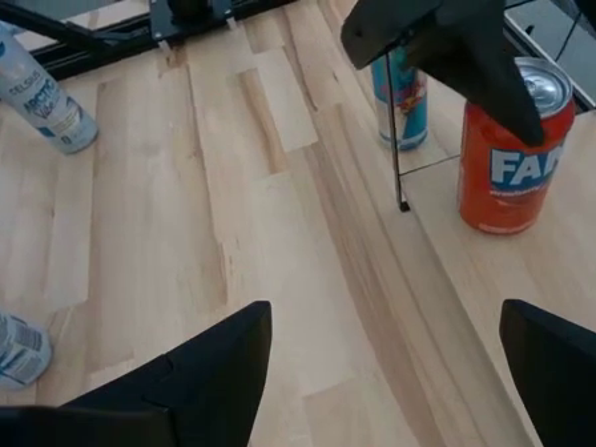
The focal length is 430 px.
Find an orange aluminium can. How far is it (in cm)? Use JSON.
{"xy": [506, 168], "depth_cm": 26.8}
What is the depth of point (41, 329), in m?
0.397
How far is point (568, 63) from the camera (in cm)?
167.4
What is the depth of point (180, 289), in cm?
41.4
